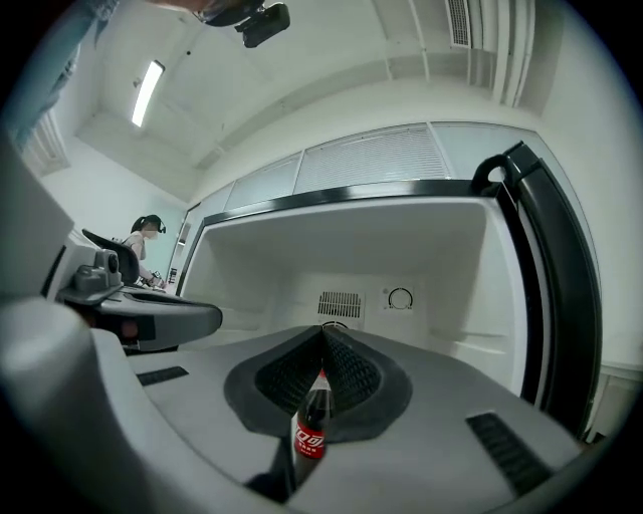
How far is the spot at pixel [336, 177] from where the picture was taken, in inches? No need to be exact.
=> 40 inches
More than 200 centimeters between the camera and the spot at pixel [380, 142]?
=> Nope
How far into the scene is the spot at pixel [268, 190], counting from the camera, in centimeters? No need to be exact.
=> 132 centimeters
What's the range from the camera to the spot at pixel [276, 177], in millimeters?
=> 1340 millimeters
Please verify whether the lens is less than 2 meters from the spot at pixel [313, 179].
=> Yep
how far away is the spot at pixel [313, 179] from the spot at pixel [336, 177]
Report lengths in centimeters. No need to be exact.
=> 19 centimeters
